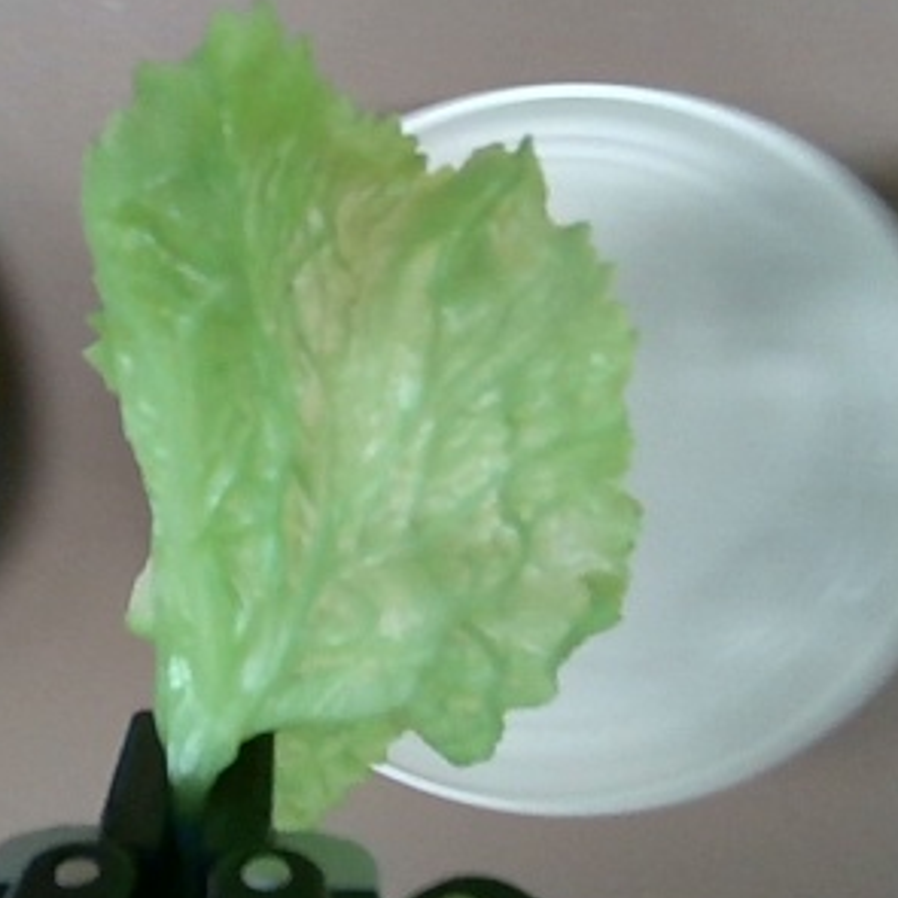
The true width of the crinkly green lettuce leaf located at 354,427 is 65 millimetres.
The distance from the camera to the crinkly green lettuce leaf located at 354,427 comes out to 142 millimetres.
